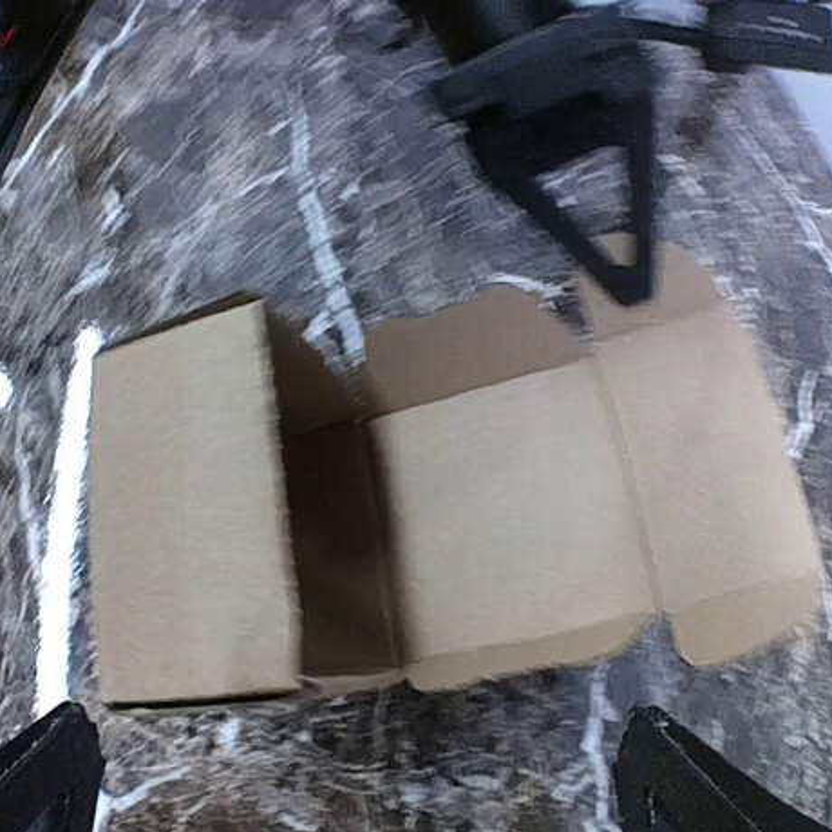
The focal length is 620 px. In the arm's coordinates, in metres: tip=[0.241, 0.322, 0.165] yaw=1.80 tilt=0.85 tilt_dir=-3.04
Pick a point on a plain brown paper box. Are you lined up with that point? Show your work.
Plain brown paper box: at (527, 496)
Where the gripper would land if lowered vertically: (310, 708)
Offset right in the picture ≈ 0.075 m
Offset up in the picture ≈ 0.076 m
Picture right, in the arm's axes = (cos(yaw), sin(yaw)) = (cos(1.80), sin(1.80)) = (-0.227, 0.974)
Picture up, in the arm's axes = (-sin(yaw), cos(yaw)) = (-0.974, -0.227)
Move = offset right × picture right + offset up × picture up = 0.075 × (-0.227, 0.974) + 0.076 × (-0.974, -0.227) = (-0.091, 0.056) m
New position = tip + move = (0.241, 0.322) + (-0.091, 0.056) = (0.150, 0.378) m
Length of the move = √((-0.091)² + 0.056²) = 0.107 m
Lined up (within 0.02 m)? 0.107 ≥ 0.02, so no
